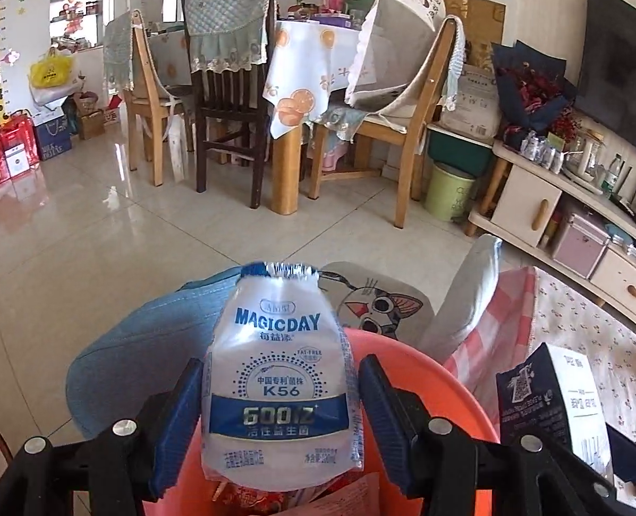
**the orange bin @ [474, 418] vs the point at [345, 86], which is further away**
I'd go with the point at [345, 86].

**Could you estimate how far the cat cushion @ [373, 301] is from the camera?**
Approximately 598 millimeters.

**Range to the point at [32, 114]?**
The depth is 1650 millimeters.

